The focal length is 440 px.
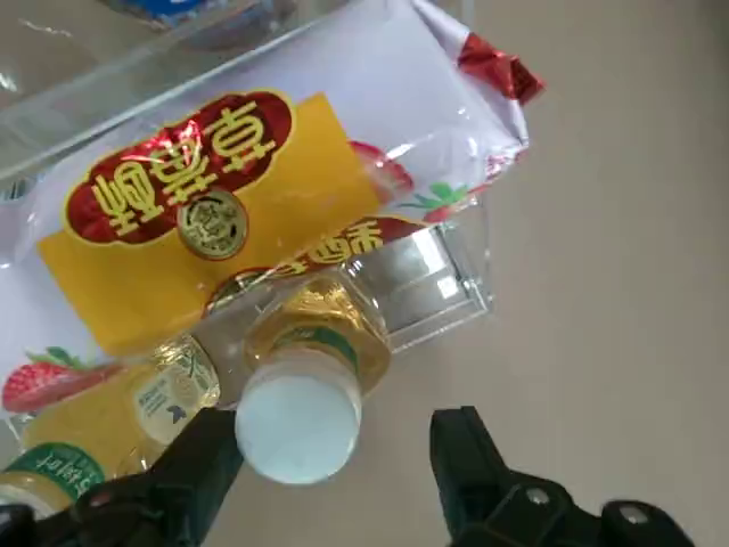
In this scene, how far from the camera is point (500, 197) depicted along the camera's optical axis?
286 millimetres

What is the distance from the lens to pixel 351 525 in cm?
32.5

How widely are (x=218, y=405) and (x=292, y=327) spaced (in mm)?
156

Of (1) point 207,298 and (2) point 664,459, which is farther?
(2) point 664,459

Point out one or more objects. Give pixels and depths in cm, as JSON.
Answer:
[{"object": "juice bottle", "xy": [304, 383], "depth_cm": 13.4}]

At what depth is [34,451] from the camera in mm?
178

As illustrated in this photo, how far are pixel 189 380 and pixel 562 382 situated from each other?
0.25 metres

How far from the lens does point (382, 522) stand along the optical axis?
326mm

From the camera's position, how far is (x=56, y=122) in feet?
0.41

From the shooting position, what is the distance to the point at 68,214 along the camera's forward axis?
10.9 cm

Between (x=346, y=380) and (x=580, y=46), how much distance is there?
25.7cm

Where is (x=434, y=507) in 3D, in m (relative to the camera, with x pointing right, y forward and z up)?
(0.049, 0.325, -0.170)

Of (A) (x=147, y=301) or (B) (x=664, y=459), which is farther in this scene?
(B) (x=664, y=459)

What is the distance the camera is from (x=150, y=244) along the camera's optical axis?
110 millimetres

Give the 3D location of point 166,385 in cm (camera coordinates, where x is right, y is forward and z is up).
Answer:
(-11.0, 24.1, -5.9)

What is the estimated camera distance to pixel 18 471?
0.547ft

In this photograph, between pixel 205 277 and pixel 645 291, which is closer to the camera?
pixel 205 277

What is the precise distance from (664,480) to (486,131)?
347 mm
